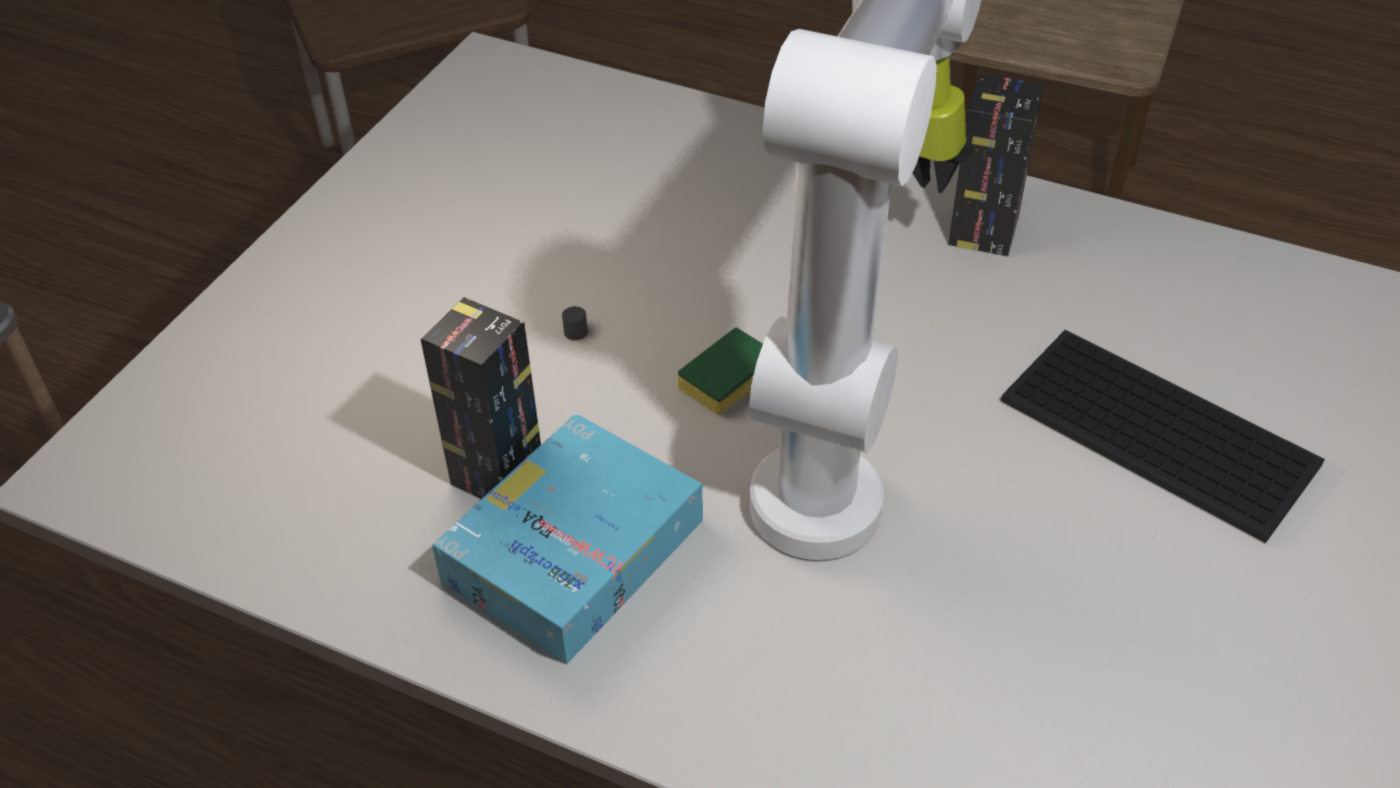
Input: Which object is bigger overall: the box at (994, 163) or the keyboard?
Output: keyboard
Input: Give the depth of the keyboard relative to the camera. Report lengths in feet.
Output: 4.9
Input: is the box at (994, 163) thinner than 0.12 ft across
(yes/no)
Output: no
